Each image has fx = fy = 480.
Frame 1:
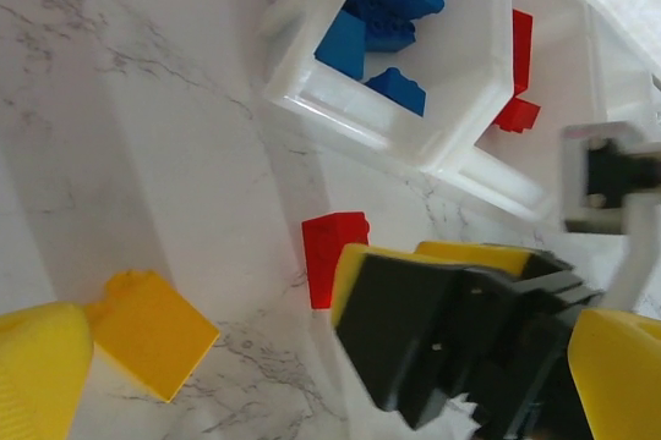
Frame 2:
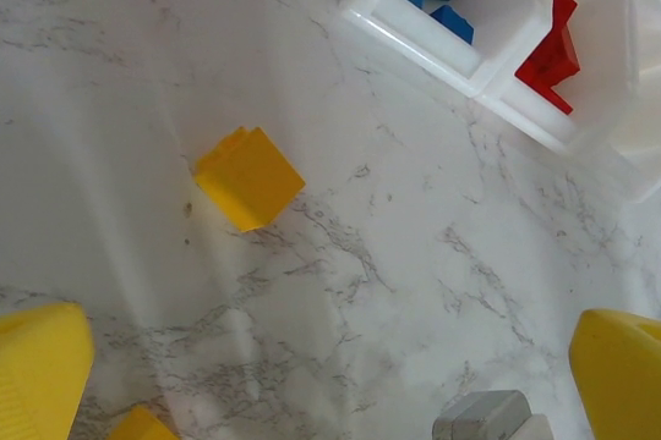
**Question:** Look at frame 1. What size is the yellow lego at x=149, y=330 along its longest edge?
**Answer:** Roughly 0.047 m

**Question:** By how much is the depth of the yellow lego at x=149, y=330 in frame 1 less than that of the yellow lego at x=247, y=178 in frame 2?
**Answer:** 0.052 m

